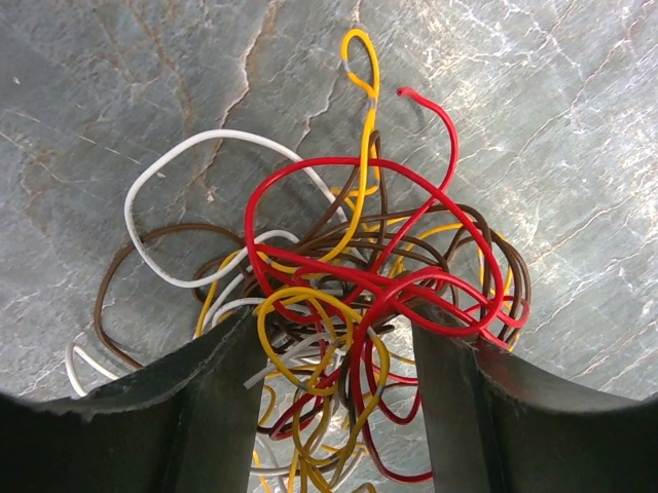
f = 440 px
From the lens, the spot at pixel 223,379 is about 3.5 inches away.
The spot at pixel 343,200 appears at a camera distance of 5.4 inches.
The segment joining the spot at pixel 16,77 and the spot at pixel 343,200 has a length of 3.4 inches.
